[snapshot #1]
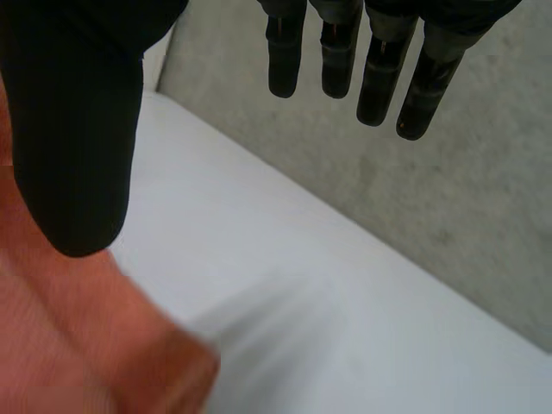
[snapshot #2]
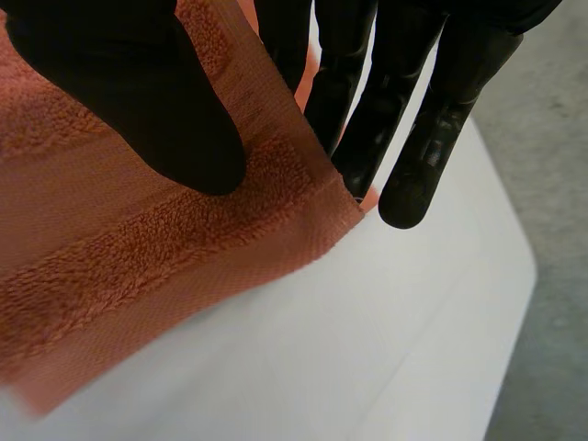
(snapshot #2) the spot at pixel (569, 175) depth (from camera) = 0.534 m
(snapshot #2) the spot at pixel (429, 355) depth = 0.320 m
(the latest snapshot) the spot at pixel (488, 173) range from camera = 0.563 m
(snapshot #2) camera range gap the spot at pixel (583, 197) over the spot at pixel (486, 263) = 0.077 m
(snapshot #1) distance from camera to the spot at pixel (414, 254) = 0.630 m
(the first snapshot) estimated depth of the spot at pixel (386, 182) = 0.638 m
